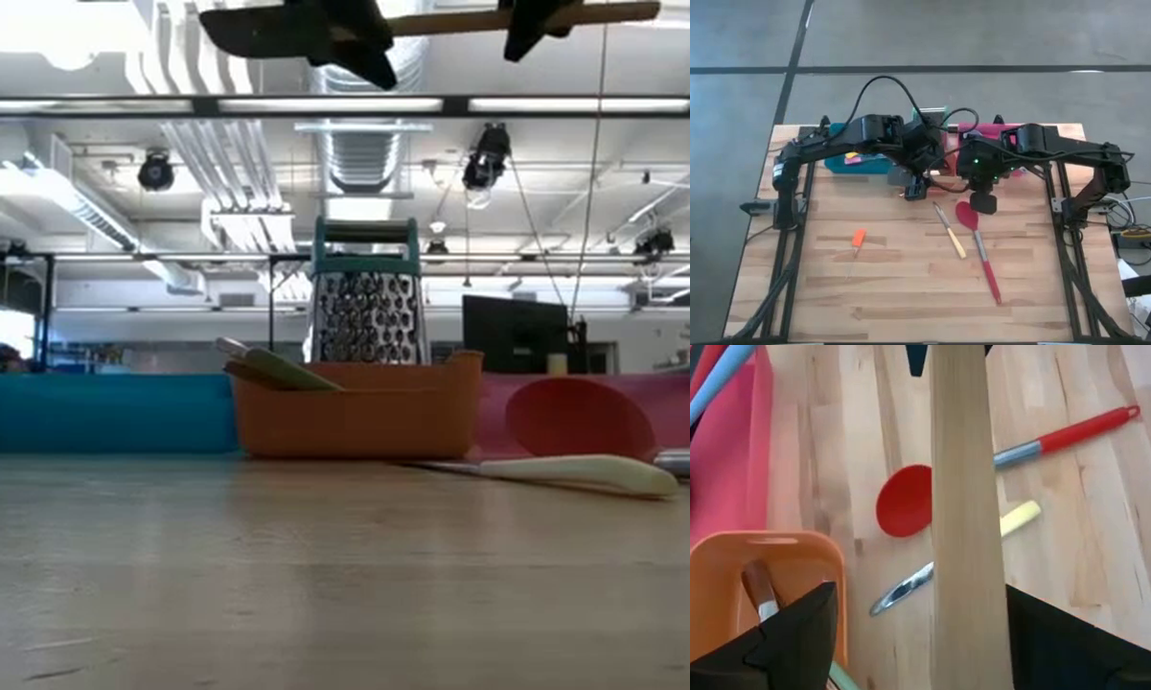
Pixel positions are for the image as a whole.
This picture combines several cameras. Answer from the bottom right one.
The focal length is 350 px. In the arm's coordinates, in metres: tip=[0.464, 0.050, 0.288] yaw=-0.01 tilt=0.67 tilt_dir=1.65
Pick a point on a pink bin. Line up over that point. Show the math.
Pink bin: pixel (734, 457)
Where the gripper would land: (912, 635)
Error right in the picture ≈ -0.204 m
Error up in the picture ≈ 0.202 m
Picture right, in the arm's axes = (cos(yaw), sin(yaw)) = (cos(-0.01), sin(-0.01)) = (1.000, -0.010)
Picture up, in the arm's axes = (-sin(yaw), cos(yaw)) = (0.010, 1.000)
Move = error right × picture right + error up × picture up = -0.204 × (1.000, -0.010) + 0.202 × (0.010, 1.000) = (-0.202, 0.204) m
Target = tip + move = (0.464, 0.050) + (-0.202, 0.204) = (0.262, 0.254) m
Length of the move = √((-0.202)² + 0.204²) = 0.287 m
Lined up to begin with (within 0.02 m)? 0.287 ≥ 0.02, so no
